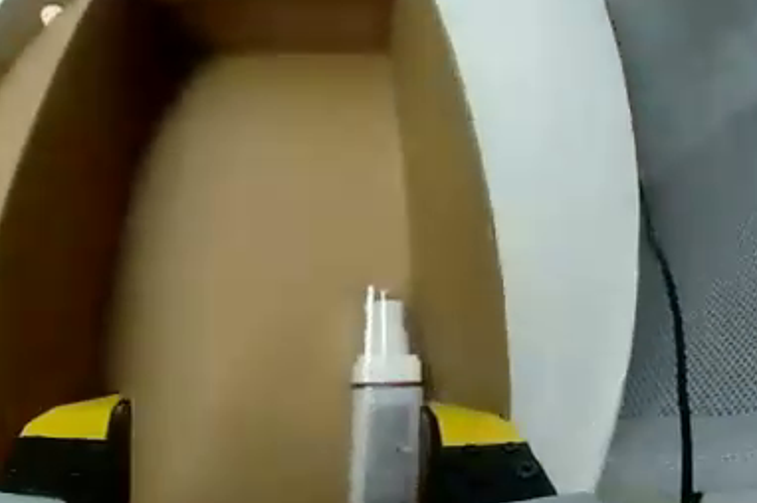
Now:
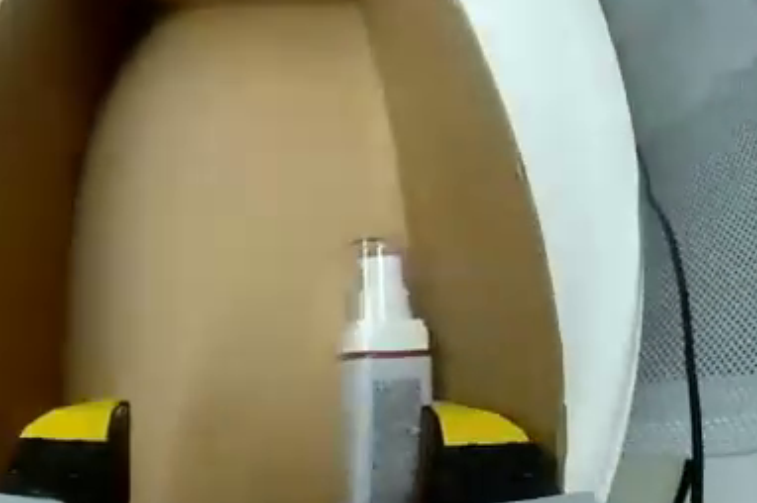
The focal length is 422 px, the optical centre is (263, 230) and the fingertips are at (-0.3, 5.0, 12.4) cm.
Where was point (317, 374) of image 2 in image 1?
[329, 394]
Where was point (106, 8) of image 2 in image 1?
[152, 49]
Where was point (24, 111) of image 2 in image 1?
[81, 146]
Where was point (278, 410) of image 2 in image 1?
[293, 422]
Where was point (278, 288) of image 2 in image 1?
[299, 316]
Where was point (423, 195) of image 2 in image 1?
[429, 241]
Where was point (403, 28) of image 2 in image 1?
[417, 88]
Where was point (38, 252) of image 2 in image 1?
[88, 268]
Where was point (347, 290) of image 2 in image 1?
[357, 326]
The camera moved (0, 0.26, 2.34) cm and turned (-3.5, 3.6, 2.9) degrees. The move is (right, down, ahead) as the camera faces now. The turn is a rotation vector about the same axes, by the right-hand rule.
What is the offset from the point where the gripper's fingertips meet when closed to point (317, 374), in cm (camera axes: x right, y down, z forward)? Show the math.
Same point in image 1: (329, 394)
Lens distortion: too large to triangulate
Depth by eye ≈ 14.9 cm
Right of the camera ≈ 2.0 cm
Down from the camera ≈ 5.3 cm
Offset = (right, down, depth) - fingertips = (2.0, 5.3, 14.9) - (-0.3, 5.0, 12.4) = (2.3, 0.3, 2.5) cm
Would closing now pinch that exact spot? no
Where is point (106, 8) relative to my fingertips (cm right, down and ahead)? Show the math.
Same point in image 1: (152, 49)
Lens distortion: too large to triangulate
Depth by eye ≈ 19.4 cm
Right of the camera ≈ -8.5 cm
Down from the camera ≈ -12.0 cm
Offset = (right, down, depth) - fingertips = (-8.5, -12.0, 19.4) - (-0.3, 5.0, 12.4) = (-8.2, -17.0, 7.0) cm
Would closing now pinch that exact spot? no
